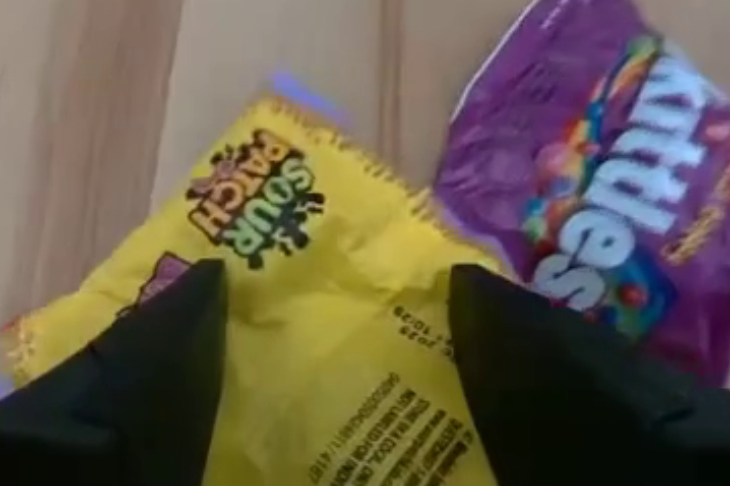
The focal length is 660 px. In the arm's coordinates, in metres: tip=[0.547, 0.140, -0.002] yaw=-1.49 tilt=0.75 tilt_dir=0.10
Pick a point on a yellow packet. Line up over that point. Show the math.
Yellow packet: pixel (316, 310)
Where the gripper would land: (343, 284)
Offset right in the picture ≈ -0.004 m
Offset up in the picture ≈ -0.006 m
Picture right, in the arm's axes = (cos(yaw), sin(yaw)) = (cos(-1.49), sin(-1.49)) = (0.081, -0.997)
Picture up, in the arm's axes = (-sin(yaw), cos(yaw)) = (0.997, 0.081)
Move = offset right × picture right + offset up × picture up = -0.004 × (0.081, -0.997) + (-0.006) × (0.997, 0.081) = (-0.006, 0.004) m
Goal = tip + move = (0.547, 0.140) + (-0.006, 0.004) = (0.541, 0.144) m
Distance to move = √((-0.006)² + 0.004²) = 0.007 m
Already lined up (within 0.02 m)? 0.007 < 0.02, so yes
